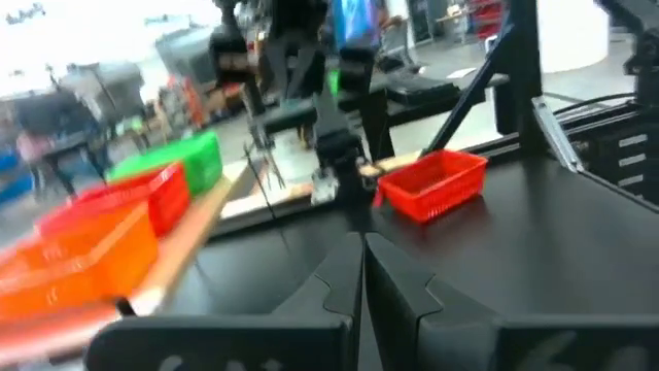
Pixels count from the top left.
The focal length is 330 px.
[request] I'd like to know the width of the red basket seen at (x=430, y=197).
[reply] Roughly 16.7 cm
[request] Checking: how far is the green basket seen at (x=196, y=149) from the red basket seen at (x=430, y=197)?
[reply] Roughly 36.7 cm
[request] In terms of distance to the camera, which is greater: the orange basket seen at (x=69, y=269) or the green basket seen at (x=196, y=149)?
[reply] The green basket
